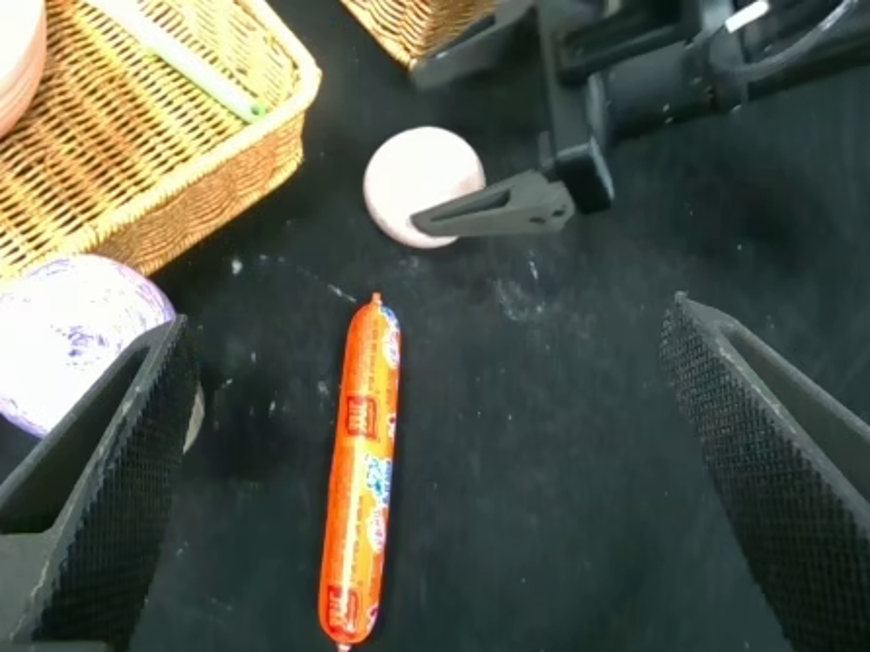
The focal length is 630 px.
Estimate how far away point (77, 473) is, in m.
0.091
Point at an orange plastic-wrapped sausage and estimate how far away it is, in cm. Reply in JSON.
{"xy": [354, 559], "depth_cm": 28.9}
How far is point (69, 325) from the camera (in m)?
0.203
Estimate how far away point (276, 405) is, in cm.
32.8
